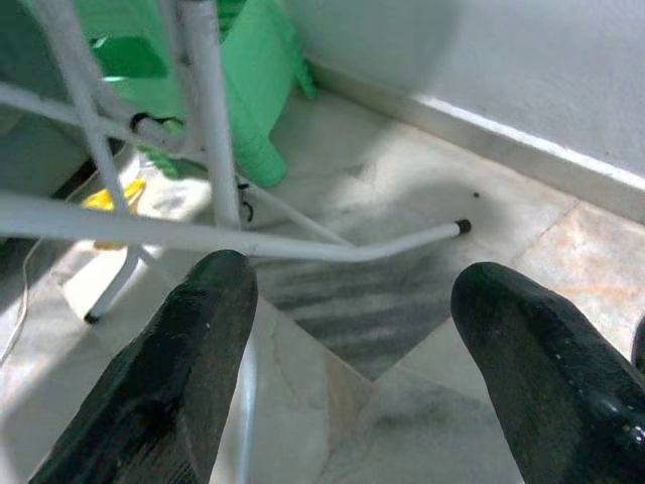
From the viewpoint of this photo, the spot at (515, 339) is 0.076 m away.
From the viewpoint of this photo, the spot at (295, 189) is 0.922 m away.
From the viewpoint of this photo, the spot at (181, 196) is 1.002 m away.
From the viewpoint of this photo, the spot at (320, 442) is 0.672 m away.
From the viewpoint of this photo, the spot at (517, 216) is 0.764 m away.
